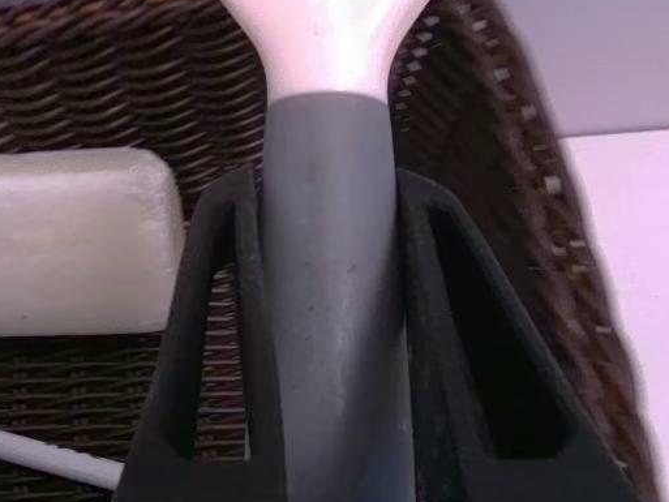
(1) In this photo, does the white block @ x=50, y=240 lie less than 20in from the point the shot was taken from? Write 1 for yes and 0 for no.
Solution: 1
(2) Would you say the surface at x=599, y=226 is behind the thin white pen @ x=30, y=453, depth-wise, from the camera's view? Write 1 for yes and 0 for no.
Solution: 1
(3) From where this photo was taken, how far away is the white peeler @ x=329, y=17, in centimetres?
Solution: 12.1cm
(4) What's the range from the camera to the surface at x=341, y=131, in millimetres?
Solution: 117mm
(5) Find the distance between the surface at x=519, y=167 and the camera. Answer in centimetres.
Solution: 22.5cm
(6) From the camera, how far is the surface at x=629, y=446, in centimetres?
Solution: 19.2cm
